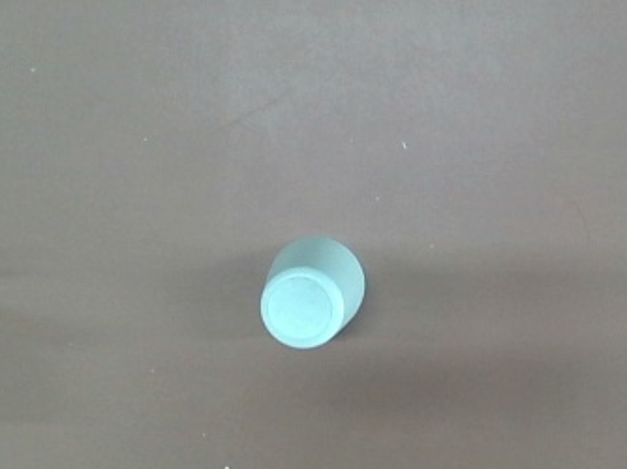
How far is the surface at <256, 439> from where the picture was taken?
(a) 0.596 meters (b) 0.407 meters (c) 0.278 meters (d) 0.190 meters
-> (a)
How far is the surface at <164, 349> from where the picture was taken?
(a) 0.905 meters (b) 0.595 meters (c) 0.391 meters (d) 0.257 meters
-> (b)
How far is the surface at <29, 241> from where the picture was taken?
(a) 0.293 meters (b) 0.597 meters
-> (b)
